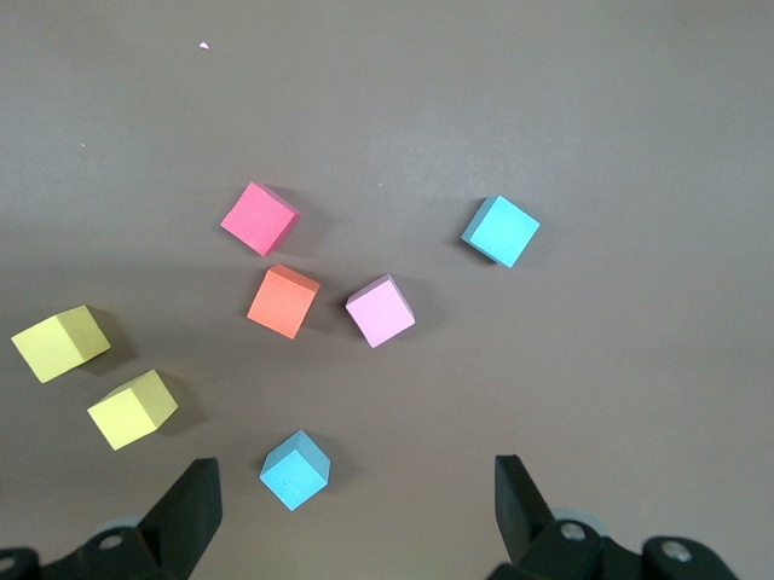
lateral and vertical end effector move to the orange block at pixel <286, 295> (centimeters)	left by 10.5 / up by 1.2
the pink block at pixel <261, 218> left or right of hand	left
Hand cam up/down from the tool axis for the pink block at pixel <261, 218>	up
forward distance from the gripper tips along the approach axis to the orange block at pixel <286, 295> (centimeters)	37.8
